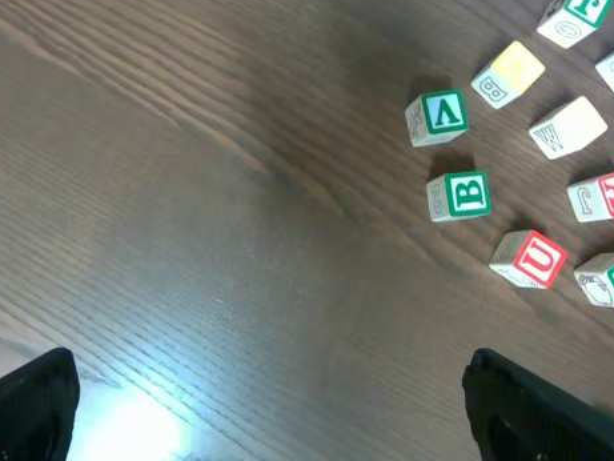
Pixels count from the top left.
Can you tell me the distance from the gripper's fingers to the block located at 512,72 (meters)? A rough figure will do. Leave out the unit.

0.31

